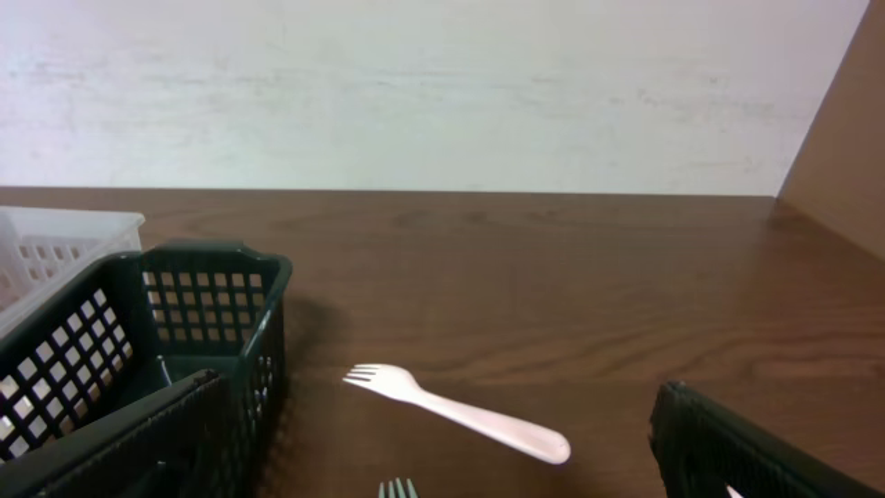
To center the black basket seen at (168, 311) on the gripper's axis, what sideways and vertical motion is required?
Left by 7.6 inches; down by 4.0 inches.
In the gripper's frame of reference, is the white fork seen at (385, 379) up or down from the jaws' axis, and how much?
Down by 5.9 inches.
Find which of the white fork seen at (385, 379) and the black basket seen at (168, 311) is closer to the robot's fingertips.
The white fork.
